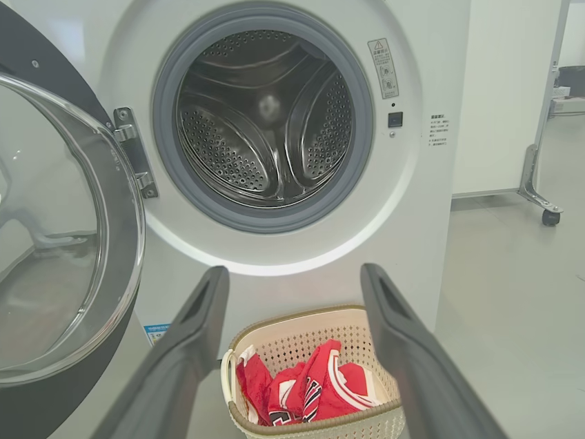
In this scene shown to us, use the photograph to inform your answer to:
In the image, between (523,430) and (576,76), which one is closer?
(523,430)

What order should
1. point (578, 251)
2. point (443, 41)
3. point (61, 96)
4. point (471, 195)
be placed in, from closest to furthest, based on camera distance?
1. point (61, 96)
2. point (443, 41)
3. point (578, 251)
4. point (471, 195)

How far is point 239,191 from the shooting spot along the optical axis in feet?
1.94

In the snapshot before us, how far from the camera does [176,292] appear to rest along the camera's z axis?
0.62m

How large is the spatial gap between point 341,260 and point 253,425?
30.4 centimetres

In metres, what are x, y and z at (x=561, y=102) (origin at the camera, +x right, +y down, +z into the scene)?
(2.025, -0.882, 2.537)

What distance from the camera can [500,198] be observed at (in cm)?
128.8

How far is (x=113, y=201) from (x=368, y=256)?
41.3 cm

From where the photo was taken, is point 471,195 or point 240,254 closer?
point 240,254

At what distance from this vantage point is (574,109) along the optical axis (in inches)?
100.07

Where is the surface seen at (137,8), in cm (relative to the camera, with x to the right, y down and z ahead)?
(-20.2, -27.7, 44.8)

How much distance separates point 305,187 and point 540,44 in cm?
100.7

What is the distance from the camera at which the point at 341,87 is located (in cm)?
53.7

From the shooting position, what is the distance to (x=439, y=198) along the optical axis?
0.56 m

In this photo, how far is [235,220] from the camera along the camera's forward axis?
23.41 inches

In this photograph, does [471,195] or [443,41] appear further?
[471,195]

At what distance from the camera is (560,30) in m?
1.03

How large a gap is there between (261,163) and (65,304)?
14.28 inches

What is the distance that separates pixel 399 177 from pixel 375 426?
0.39m

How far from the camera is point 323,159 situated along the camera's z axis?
1.901ft

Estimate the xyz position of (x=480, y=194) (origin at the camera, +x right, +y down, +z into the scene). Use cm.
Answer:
(70.1, -9.4, 126.1)

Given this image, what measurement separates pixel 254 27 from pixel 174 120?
17.9 centimetres

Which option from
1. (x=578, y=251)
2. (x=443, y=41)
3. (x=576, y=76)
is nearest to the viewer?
(x=443, y=41)
